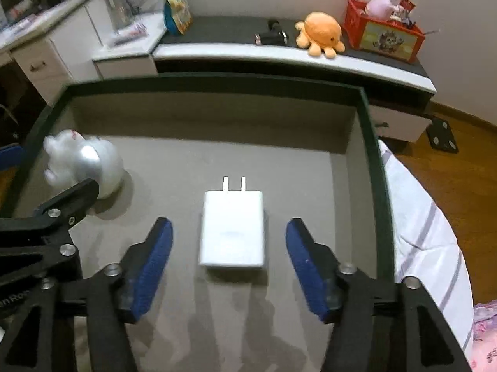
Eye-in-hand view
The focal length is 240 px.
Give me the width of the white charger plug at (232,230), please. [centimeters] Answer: 3.9
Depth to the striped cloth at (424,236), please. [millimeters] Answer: 141
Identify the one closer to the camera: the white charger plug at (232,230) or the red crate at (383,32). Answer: white charger plug
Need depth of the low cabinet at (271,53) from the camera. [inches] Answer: 30.3
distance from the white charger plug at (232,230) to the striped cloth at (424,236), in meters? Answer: 0.160
